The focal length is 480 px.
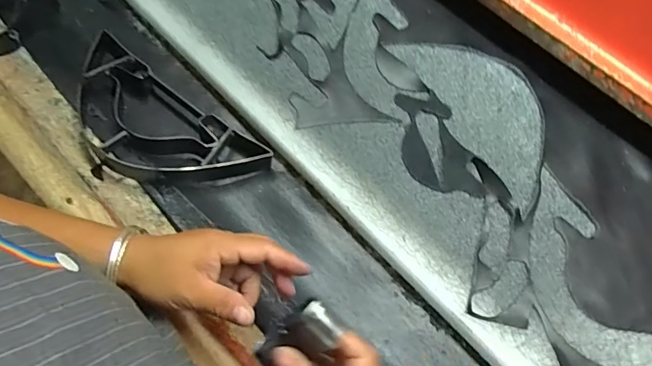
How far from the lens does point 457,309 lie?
0.476m

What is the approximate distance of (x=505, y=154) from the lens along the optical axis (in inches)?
21.50

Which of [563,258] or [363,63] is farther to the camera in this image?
[363,63]

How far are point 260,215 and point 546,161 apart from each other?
0.330 meters

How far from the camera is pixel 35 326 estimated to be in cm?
23.7

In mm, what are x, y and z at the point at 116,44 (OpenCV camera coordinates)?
(-261, -173, 594)

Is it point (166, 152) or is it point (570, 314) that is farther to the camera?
point (166, 152)

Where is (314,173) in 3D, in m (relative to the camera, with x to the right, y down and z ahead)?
(-0.013, -0.010, 0.528)

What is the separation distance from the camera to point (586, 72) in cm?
52.8

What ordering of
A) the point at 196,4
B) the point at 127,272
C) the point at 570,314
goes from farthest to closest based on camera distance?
the point at 196,4
the point at 570,314
the point at 127,272

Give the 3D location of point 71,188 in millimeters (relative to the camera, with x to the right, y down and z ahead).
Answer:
(-264, 6, 493)

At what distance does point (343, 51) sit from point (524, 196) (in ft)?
0.908

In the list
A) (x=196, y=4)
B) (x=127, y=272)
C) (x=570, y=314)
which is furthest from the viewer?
(x=196, y=4)

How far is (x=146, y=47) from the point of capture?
621 millimetres

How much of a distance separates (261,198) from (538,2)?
385mm

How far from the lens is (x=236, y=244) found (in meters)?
0.382

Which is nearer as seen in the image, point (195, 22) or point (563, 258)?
point (563, 258)

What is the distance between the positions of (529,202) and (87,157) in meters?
0.496

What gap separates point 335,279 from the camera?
1.703 ft

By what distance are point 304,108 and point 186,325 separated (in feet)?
0.893

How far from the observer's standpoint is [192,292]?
14.11 inches

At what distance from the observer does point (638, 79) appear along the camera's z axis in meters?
0.501

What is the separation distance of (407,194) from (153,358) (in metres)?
0.315
